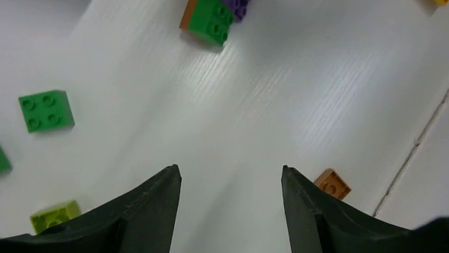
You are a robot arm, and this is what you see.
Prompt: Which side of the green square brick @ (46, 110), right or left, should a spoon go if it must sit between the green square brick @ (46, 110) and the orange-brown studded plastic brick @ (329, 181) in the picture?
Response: right

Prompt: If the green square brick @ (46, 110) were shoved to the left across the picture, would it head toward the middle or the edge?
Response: the edge

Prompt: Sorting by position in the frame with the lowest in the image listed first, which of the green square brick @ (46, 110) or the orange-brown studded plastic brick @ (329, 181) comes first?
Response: the orange-brown studded plastic brick

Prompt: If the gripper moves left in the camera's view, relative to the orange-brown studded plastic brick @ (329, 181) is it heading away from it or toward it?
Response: away from it

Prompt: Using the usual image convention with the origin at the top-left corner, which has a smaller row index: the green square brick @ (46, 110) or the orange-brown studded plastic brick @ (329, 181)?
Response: the green square brick

